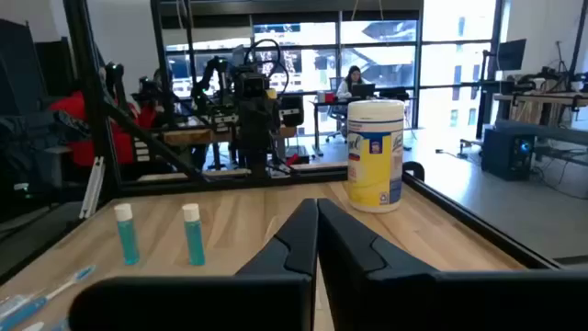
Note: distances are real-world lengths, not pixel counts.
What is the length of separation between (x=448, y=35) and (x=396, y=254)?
5.472 m

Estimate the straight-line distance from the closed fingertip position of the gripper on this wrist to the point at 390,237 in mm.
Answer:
425

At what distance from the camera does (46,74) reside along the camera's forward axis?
10.224 ft

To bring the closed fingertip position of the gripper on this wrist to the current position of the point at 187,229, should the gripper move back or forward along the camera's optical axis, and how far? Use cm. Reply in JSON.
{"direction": "forward", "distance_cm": 32.0}

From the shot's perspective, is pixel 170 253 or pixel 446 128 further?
pixel 446 128

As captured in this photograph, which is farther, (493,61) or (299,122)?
(493,61)

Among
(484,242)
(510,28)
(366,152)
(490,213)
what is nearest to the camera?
(484,242)

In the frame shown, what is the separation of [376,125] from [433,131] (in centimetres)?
481.3

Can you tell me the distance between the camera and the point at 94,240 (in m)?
0.529

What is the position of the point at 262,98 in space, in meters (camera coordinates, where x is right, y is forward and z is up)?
(-0.061, 0.604, 0.128)

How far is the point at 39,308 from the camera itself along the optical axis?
367mm

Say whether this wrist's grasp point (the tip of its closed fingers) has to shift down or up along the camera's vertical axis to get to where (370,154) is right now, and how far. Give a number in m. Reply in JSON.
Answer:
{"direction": "up", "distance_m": 0.034}

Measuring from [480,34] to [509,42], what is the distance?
1.340 metres

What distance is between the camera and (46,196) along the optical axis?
0.734m

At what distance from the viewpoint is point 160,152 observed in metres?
0.717

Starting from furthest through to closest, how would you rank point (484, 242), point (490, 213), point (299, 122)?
1. point (490, 213)
2. point (299, 122)
3. point (484, 242)

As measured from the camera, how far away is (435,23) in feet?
14.880

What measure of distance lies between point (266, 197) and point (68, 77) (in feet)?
11.682

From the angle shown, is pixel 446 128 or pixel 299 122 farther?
pixel 446 128

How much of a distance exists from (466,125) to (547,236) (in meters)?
3.306

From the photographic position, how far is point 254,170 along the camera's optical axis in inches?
30.10

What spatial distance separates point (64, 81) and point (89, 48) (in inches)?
129.70

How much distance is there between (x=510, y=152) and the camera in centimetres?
288.7

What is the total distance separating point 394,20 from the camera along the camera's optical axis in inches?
177.21

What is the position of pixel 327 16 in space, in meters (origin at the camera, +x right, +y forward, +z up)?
(0.521, 4.417, 2.166)

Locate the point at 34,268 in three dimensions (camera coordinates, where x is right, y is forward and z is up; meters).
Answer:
(-0.391, 0.449, -0.162)

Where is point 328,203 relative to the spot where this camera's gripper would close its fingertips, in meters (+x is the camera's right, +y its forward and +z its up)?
(0.001, -0.010, 0.005)
